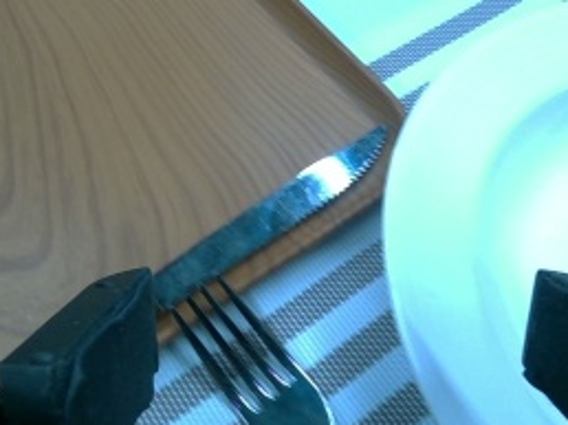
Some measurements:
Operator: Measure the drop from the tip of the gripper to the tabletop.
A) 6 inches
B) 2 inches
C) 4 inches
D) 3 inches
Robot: B)
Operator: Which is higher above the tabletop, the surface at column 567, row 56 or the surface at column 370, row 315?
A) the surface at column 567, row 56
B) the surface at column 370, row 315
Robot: A)
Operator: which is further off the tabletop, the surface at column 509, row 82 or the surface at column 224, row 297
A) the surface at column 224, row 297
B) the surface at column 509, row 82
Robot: B)
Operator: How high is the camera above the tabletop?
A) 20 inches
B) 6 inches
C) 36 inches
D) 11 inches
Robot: B)
